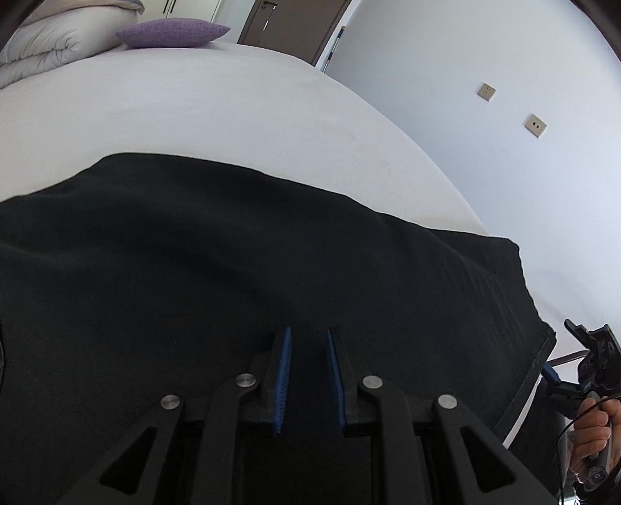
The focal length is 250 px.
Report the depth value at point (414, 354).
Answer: approx. 134 millimetres
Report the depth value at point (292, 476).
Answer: approx. 74 millimetres
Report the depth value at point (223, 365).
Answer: approx. 94 millimetres
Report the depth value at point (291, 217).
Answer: approx. 166 millimetres
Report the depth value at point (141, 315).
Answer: approx. 93 millimetres
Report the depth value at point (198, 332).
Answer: approx. 100 millimetres
